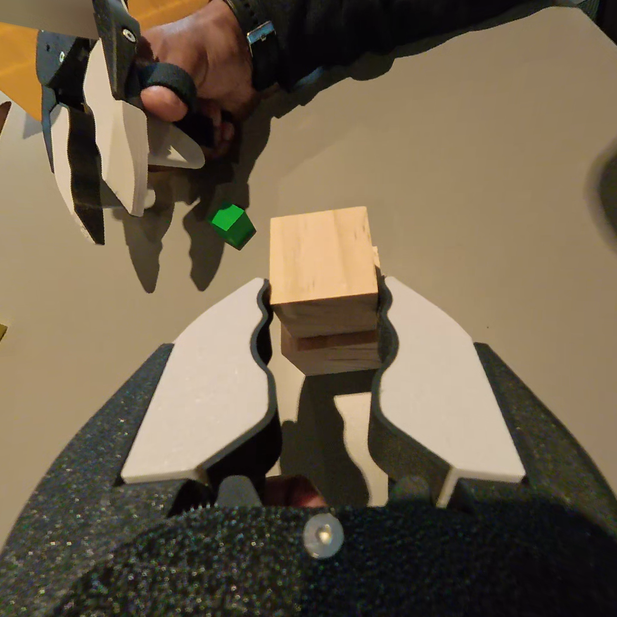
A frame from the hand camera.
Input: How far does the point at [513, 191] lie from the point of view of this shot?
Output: Close to 0.217 metres.
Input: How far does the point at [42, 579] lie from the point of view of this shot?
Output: Close to 0.050 metres.
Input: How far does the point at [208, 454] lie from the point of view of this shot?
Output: Close to 0.066 metres.
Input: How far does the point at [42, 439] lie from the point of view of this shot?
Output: Close to 0.222 metres.
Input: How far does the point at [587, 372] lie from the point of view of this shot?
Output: Close to 0.164 metres.
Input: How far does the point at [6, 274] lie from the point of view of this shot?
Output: Close to 0.295 metres.
